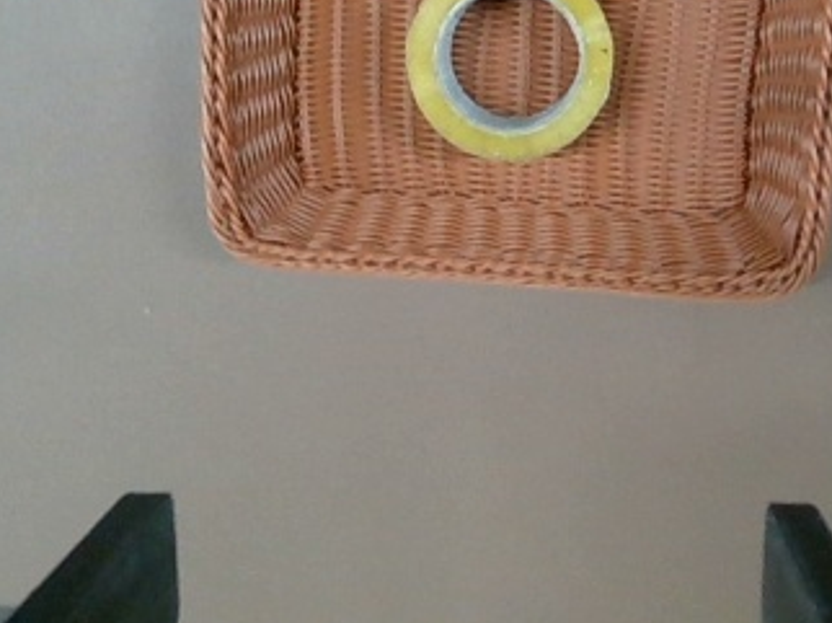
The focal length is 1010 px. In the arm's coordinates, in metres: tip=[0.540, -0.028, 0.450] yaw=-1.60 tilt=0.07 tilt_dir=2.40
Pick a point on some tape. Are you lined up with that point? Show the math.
Tape: at (512, 140)
Spot straight below the gripper: (553, 175)
Gap right in the image: about -0.021 m
Gap up in the image: about 0.027 m
Image right, in the arm's axes = (cos(yaw), sin(yaw)) = (cos(-1.60), sin(-1.60)) = (-0.029, -1.000)
Image up, in the arm's axes = (-sin(yaw), cos(yaw)) = (1.000, -0.029)
Move = gap right * image right + gap up * image up = -0.021 * (-0.029, -1.000) + 0.027 * (1.000, -0.029) = (0.028, 0.020) m
Target = tip + move = (0.540, -0.028) + (0.028, 0.020) = (0.568, -0.008) m
Distance to move = sqrt(0.028^2 + 0.020^2) = 0.034 m
Lined up (within 0.02 m)? 0.034 >= 0.02, so no
